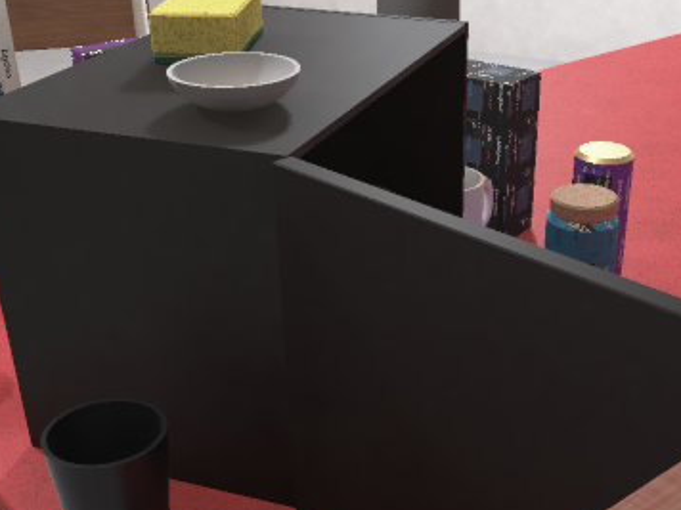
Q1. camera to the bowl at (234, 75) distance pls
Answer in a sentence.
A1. Along the camera's viewing axis, the bowl at (234, 75) is 28.0 in out.

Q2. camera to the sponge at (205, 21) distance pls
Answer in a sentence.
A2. Along the camera's viewing axis, the sponge at (205, 21) is 29.9 in out.

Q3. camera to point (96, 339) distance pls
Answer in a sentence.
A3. Along the camera's viewing axis, point (96, 339) is 27.8 in out.

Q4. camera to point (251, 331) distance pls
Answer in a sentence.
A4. Along the camera's viewing axis, point (251, 331) is 25.7 in out.

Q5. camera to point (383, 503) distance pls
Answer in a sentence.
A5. Along the camera's viewing axis, point (383, 503) is 23.9 in out.

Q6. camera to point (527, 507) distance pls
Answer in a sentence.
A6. Along the camera's viewing axis, point (527, 507) is 20.2 in out.

